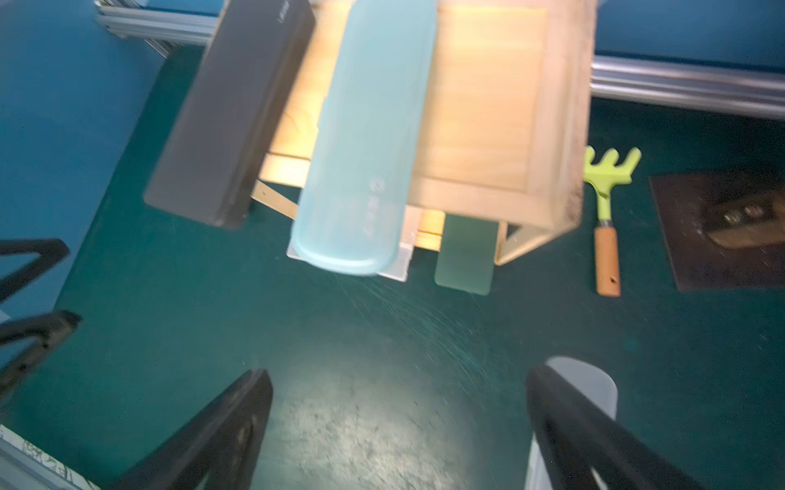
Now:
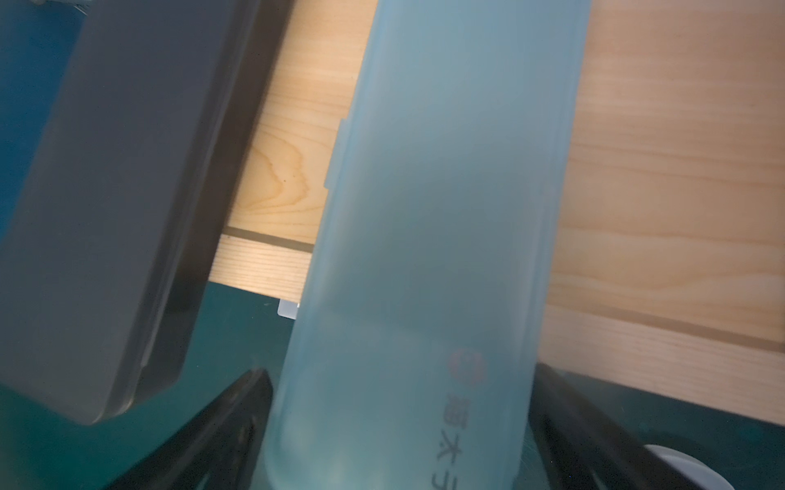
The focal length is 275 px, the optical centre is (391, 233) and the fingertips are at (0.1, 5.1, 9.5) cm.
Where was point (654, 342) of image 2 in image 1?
[467, 191]
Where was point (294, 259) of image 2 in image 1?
[303, 164]
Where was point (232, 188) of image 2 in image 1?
[274, 131]
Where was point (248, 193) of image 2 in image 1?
[281, 135]
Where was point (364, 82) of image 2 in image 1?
[335, 80]
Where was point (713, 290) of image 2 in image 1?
[498, 172]
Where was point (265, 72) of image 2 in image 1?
[293, 76]
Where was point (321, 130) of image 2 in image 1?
[317, 103]
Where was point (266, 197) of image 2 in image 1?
[290, 136]
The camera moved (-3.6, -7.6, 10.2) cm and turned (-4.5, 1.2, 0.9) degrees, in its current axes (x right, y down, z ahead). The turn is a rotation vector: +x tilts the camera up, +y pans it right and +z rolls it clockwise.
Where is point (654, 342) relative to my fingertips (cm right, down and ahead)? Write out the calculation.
Match in image 1: (467, 191)
Lens distortion: small
With the camera's turn undone = (467, 191) rotated by (4.5, -1.2, -0.9) degrees = (461, 168)
Shift in x = 461 - 654 = -193 px
Pixels from centre = 461 - 391 = 70 px
Depth = (focal length * move right - pixels from centre * move ahead) / shift = (275 * (-3.6) - 70 * 10.2) / (-193) = (-990 - 714) / (-193) = -1704 / (-193) = 8.8 cm
Right of the camera: about 8.4 cm
Down from the camera: about 3.3 cm
Offset = (right, down, depth) - fingertips = (8.4, 3.3, 8.8) - (0.1, 5.1, 9.5) = (8.3, -1.8, -0.7) cm
Between the fingers? no
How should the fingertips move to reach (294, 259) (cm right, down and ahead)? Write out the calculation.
Match in image 1: (303, 164)
Lens distortion: small, but non-square pixels can throw off triangulation
Estimated depth: about 11.2 cm
Right of the camera = (x - centre x) * depth / focal length = (294 - 391) * 11.2 / 275 = -4.0 cm
Down from the camera = (y - centre y) * depth / focal length = (259 - 233) * 11.2 / 275 = 1.1 cm
Offset = (right, down, depth) - fingertips = (-4.0, 1.1, 11.2) - (0.1, 5.1, 9.5) = (-4.1, -4.0, 1.7) cm
Between the fingers? no
